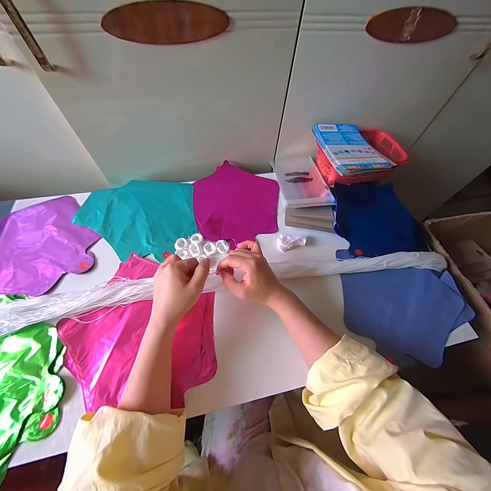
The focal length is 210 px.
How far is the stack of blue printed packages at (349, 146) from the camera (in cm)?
49.0
